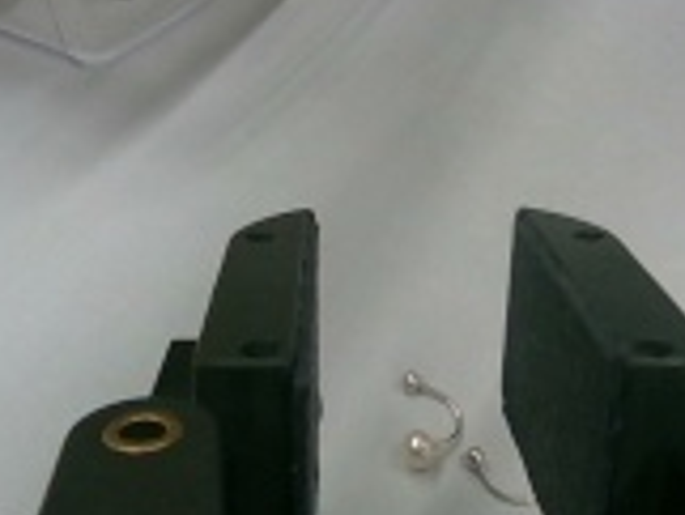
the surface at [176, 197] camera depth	17 cm.
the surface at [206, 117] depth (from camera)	19 cm.
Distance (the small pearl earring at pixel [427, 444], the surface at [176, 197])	7 cm.
